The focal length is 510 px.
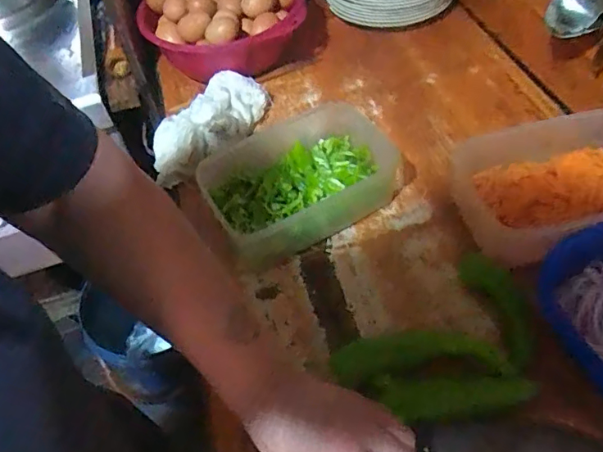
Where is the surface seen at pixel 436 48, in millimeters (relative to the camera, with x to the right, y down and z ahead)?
(224, -296, 856)

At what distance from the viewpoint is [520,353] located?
503mm

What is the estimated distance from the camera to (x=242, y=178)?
2.115 feet

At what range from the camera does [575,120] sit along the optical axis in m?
0.614

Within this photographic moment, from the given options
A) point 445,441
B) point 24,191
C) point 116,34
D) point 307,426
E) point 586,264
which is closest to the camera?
point 24,191

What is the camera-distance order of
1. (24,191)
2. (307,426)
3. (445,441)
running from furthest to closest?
(445,441) → (307,426) → (24,191)

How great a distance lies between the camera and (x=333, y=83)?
79.7cm

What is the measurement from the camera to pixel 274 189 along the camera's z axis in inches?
24.53

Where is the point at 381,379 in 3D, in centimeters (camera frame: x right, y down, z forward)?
(7.2, 13.9, 47.4)

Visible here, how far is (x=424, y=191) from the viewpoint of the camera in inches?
25.41

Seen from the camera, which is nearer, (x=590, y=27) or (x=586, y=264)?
(x=586, y=264)

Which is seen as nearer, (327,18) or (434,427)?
(434,427)

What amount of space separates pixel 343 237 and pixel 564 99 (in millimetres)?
350

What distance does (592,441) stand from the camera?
0.448m

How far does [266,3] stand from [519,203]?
0.454m

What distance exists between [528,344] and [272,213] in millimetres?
300

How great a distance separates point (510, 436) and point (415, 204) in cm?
28.6

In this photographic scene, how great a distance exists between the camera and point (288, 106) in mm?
794

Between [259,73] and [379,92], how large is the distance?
222 mm

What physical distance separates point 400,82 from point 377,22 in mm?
117

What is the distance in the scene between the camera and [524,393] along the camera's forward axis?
18.55 inches

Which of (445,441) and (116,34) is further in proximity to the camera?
(116,34)

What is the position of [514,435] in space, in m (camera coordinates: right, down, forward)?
(0.178, 0.175, 0.443)
